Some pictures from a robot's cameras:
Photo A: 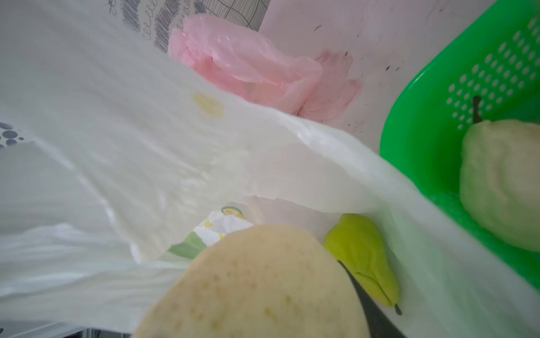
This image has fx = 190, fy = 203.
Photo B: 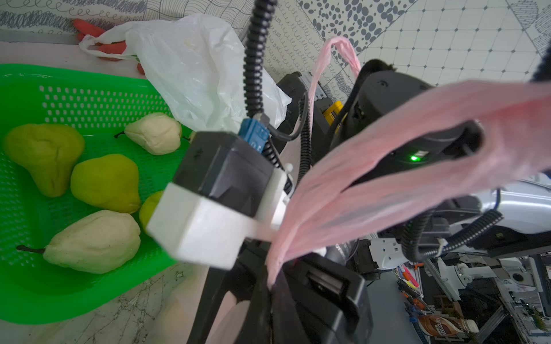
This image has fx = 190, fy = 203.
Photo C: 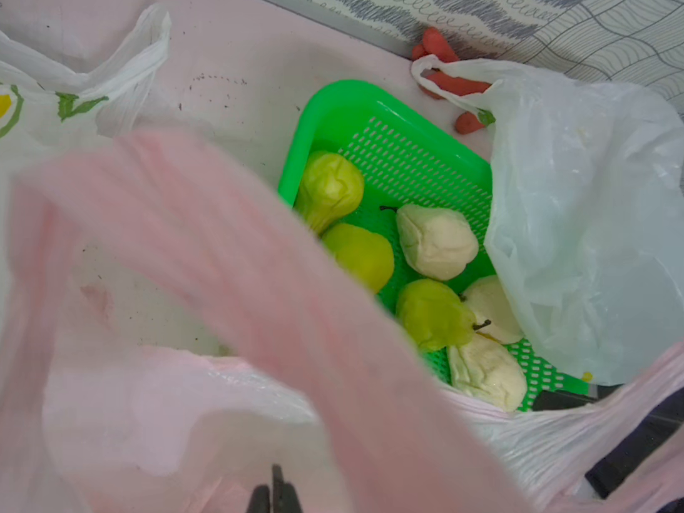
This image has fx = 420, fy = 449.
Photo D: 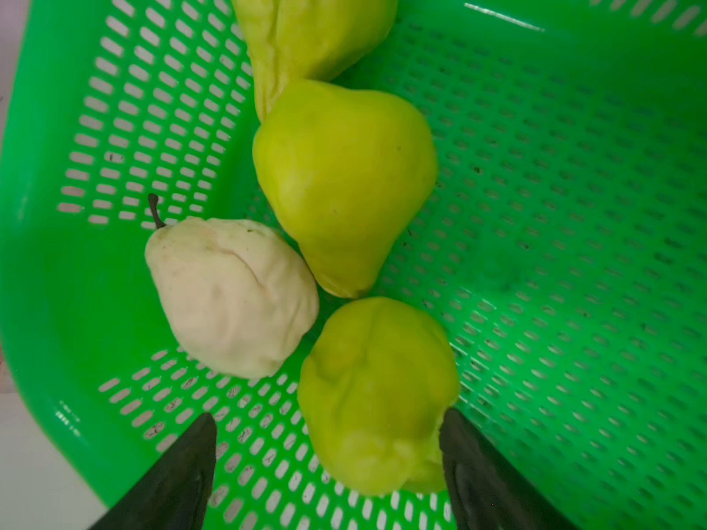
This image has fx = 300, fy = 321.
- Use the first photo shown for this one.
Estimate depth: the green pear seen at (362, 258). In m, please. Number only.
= 0.187
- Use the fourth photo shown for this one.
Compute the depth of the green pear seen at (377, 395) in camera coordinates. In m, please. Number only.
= 0.108
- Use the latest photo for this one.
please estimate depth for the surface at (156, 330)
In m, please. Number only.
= 0.149
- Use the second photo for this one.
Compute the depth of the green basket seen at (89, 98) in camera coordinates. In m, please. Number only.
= 0.276
